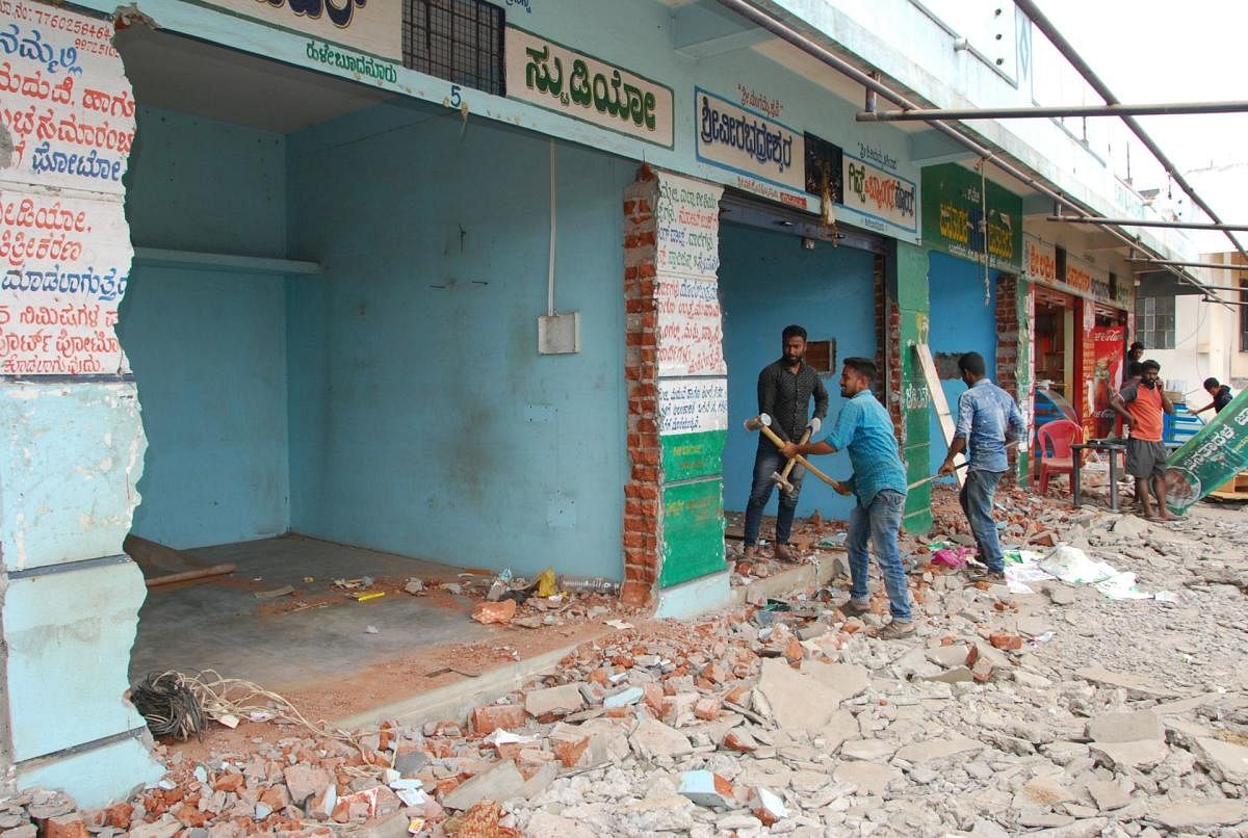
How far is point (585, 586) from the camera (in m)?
5.67
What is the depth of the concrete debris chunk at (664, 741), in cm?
386.5
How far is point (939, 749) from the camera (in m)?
3.87
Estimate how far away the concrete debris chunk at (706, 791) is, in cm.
344.1
